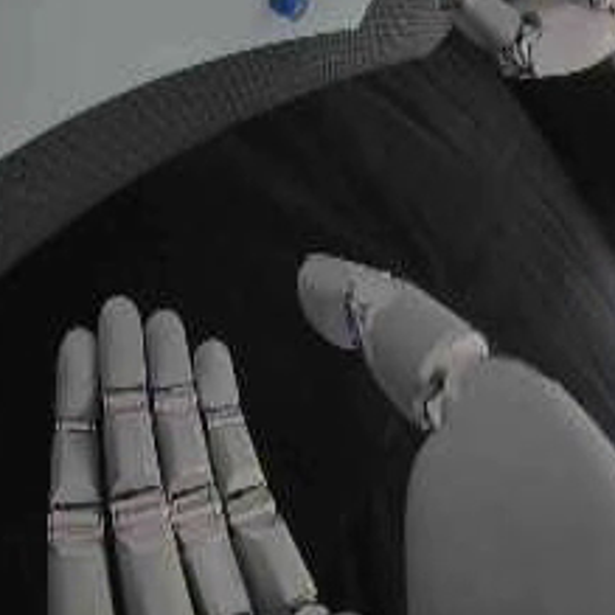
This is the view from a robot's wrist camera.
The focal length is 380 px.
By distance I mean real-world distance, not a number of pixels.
### Can you measure the point at (212, 105) to the point at (352, 32)? No need to be exact.
I get 20 cm.

### I need the actual distance from the point at (329, 37) to the point at (181, 130), not the on-screen one. No need to be exact.
18 cm

### the depth at the point at (119, 110)? No need to be exact.
Around 21 cm.

### Estimate the real-world distance between the point at (119, 110) and the point at (29, 231). No need to be exact.
It's about 8 cm.

### So how far away from us is the point at (29, 231) in this picture? No need to be exact.
Roughly 20 cm.

### As seen in the photo, which lies farther from the camera: the point at (352, 32) or the point at (63, 147)?
The point at (352, 32) is deeper.

